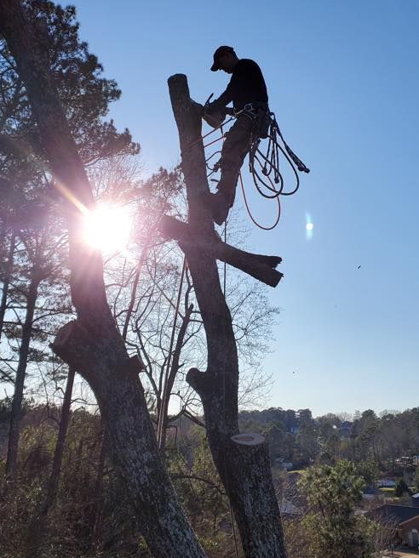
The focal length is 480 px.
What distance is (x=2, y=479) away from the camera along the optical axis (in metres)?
11.9

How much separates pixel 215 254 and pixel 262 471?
1.53 metres

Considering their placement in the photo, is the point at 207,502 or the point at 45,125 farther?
the point at 207,502

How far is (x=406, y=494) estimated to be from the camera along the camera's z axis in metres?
58.0

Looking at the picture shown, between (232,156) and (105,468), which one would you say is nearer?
(232,156)

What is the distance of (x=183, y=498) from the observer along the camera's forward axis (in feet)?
41.7

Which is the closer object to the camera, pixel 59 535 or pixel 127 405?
pixel 127 405

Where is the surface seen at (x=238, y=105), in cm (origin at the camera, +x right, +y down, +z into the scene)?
(26, -152, 414)

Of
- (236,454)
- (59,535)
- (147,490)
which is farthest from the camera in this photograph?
(59,535)

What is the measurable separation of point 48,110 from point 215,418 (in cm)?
236

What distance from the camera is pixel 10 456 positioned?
13187mm

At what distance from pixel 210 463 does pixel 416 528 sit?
112 feet

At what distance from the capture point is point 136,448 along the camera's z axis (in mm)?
2736

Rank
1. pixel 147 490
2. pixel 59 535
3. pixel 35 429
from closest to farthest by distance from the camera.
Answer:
1. pixel 147 490
2. pixel 59 535
3. pixel 35 429

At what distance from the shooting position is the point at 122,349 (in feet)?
9.65

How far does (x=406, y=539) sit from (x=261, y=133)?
4757 cm

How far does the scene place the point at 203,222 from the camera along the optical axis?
3.75m

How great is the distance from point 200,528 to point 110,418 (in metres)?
11.2

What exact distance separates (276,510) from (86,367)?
1566 millimetres

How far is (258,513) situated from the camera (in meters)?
3.17

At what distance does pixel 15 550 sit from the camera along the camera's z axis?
7739 millimetres

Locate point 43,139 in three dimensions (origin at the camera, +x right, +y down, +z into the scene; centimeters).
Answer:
(-108, -91, 306)

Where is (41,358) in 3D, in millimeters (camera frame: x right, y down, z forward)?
(-4562, 2131, 13123)
